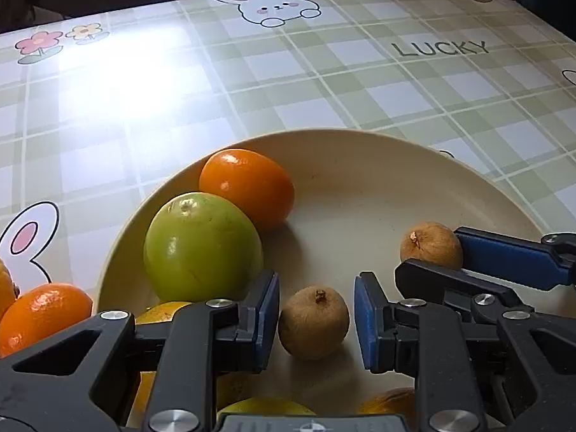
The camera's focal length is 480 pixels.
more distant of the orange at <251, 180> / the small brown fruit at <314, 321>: The orange
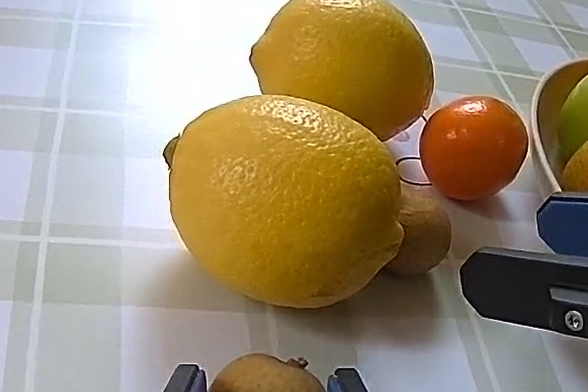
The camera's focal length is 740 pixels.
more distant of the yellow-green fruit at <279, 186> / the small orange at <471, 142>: The small orange
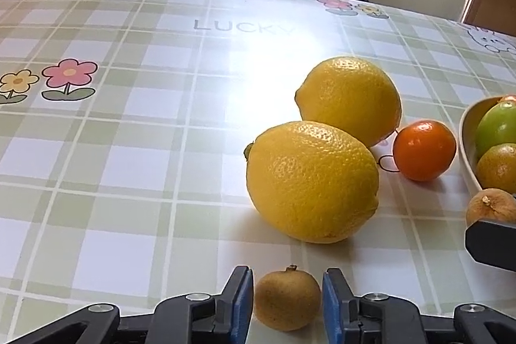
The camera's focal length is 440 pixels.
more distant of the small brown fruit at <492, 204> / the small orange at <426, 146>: The small orange
